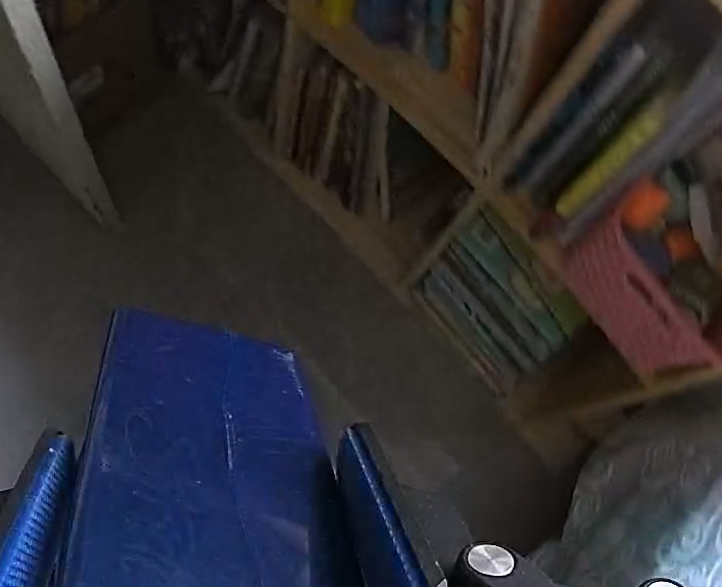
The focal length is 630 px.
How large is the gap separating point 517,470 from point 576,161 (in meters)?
0.579

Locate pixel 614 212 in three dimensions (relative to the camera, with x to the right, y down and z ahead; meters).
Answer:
(0.231, -0.069, 0.529)

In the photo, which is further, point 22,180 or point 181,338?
point 22,180

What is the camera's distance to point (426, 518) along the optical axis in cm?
9.1

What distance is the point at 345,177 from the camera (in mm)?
948

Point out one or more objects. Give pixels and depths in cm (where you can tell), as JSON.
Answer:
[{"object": "wooden bookshelf", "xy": [586, 31]}, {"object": "flat blue box", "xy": [198, 471], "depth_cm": 10.1}]

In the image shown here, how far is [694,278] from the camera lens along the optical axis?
576 mm

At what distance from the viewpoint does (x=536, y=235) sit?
64.8cm

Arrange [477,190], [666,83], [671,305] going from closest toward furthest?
[666,83]
[671,305]
[477,190]

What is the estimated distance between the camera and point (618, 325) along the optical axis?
0.613 metres

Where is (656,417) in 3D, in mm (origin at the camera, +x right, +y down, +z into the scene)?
(400, 158, 757)

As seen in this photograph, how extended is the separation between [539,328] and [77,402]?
2.189ft

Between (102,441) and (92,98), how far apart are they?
887 mm

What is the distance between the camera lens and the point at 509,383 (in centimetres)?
92.3

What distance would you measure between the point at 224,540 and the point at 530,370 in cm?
81.1

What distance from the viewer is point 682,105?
1.379 feet

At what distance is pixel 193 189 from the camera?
983 millimetres

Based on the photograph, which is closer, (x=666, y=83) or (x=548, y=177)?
(x=666, y=83)
